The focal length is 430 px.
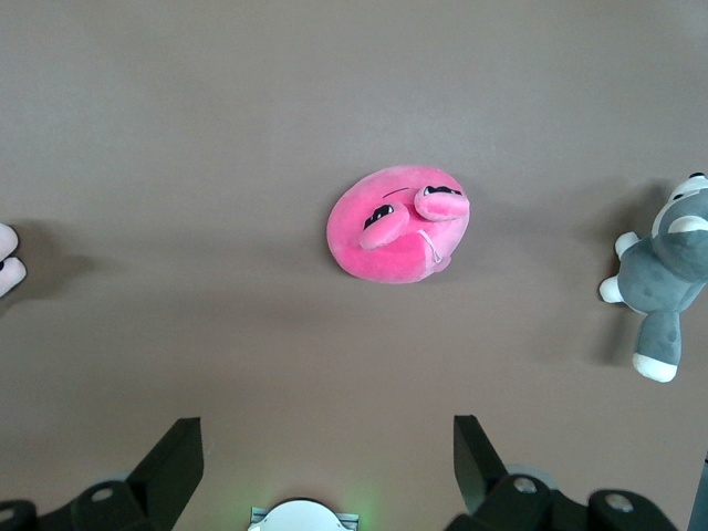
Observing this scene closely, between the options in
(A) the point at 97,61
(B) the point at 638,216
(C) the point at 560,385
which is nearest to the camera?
(A) the point at 97,61

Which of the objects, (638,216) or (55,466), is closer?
(638,216)

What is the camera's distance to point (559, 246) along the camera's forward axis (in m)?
0.65

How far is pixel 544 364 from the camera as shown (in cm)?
68.7

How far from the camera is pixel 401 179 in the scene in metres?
0.54

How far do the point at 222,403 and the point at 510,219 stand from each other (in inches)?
21.16

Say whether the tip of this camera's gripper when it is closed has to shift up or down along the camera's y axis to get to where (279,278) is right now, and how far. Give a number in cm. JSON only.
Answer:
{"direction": "up", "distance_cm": 4.3}

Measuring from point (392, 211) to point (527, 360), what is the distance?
385 millimetres

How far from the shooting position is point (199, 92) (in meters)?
0.60

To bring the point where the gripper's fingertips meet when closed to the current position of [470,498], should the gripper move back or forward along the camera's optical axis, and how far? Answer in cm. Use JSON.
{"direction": "back", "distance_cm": 3.7}

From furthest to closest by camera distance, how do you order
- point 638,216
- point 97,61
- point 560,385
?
1. point 560,385
2. point 638,216
3. point 97,61

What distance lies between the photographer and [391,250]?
51.5cm

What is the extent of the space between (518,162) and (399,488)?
56.5 centimetres

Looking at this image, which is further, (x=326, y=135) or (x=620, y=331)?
(x=620, y=331)

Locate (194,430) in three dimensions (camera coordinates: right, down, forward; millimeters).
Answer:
(-55, 56, 145)

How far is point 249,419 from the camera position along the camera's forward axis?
0.70 metres

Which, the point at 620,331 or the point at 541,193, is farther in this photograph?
the point at 620,331

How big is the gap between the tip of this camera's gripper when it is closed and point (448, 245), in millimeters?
392

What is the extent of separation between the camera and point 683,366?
0.69m

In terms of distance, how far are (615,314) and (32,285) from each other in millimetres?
907

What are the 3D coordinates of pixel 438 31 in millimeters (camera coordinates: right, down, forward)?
(114, -328, 591)

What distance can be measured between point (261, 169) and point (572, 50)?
0.47 metres

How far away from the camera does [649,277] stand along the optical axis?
576 mm

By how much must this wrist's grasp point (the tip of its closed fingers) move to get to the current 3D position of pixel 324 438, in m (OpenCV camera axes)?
(-0.042, 0.224, 0.543)

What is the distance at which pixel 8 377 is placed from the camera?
676mm

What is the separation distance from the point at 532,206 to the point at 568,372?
27.8cm

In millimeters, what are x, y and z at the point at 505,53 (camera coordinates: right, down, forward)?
(208, -300, 597)
